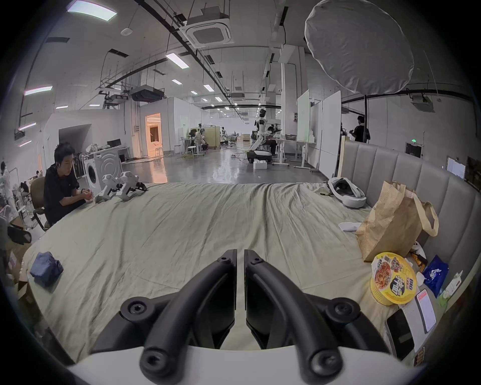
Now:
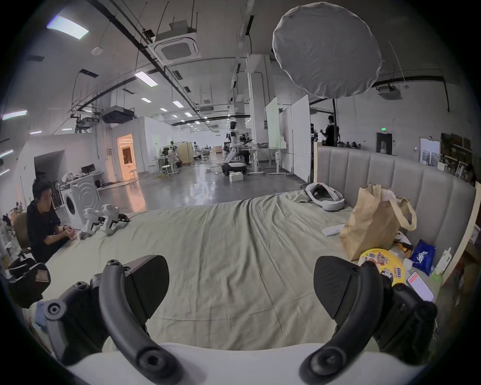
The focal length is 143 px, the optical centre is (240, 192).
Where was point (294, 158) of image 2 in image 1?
[321, 154]
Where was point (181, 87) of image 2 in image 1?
[212, 71]
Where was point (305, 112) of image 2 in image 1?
[336, 109]
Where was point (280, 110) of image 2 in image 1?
[312, 103]
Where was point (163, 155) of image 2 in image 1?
[190, 136]
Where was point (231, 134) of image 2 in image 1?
[259, 122]
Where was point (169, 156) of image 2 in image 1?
[196, 137]
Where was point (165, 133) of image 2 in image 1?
[194, 116]
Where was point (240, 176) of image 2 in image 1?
[265, 164]
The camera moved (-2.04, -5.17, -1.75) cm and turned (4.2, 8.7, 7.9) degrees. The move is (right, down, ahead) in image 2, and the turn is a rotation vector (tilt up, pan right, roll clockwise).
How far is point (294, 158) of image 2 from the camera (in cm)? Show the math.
In image 1: (321, 154)
Lens distortion: too large to triangulate
Estimated depth ≈ 326.6 cm
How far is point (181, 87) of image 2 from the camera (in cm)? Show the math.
In image 1: (212, 71)
Lens distortion: too large to triangulate
Estimated depth ≈ 512.5 cm
